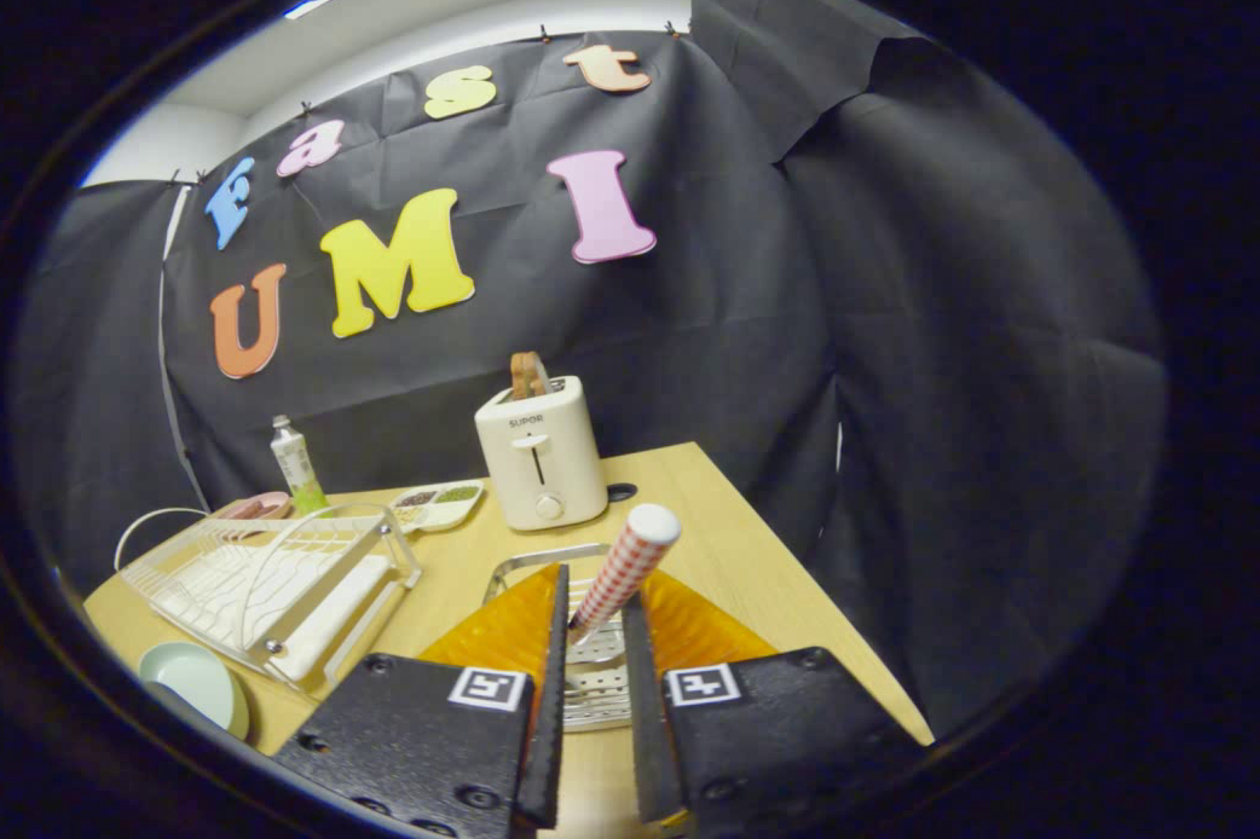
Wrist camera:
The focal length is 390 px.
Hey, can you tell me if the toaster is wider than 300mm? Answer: No.
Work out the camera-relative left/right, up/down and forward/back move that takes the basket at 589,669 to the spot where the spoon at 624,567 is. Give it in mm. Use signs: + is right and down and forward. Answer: (11, -133, -97)
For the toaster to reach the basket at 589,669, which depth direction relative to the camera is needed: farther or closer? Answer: closer
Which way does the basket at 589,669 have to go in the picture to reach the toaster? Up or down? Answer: up
